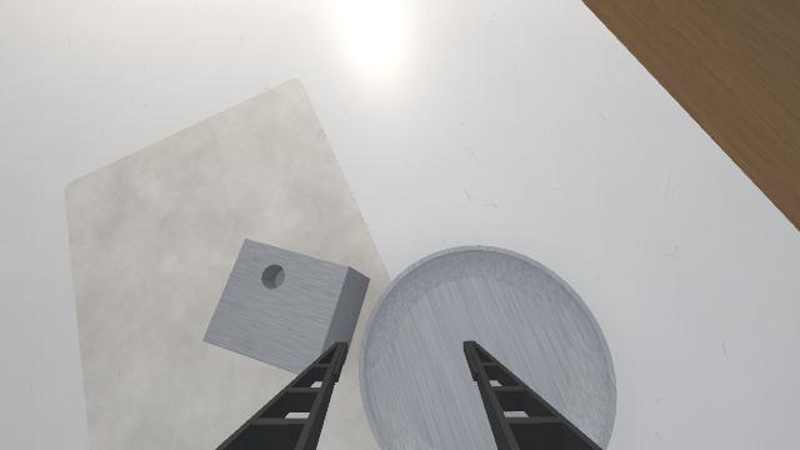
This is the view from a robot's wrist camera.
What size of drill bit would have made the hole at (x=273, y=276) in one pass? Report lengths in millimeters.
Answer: 17
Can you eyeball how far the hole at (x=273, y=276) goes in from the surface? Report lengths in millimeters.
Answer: 19
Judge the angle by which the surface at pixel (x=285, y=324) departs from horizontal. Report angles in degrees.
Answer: 0
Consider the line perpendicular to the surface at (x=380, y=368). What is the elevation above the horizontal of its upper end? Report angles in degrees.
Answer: 66
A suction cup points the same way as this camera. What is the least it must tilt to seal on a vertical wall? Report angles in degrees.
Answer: 72
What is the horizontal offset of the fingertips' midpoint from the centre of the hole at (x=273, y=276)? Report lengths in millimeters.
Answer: 103
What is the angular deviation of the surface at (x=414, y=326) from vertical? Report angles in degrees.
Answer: 90
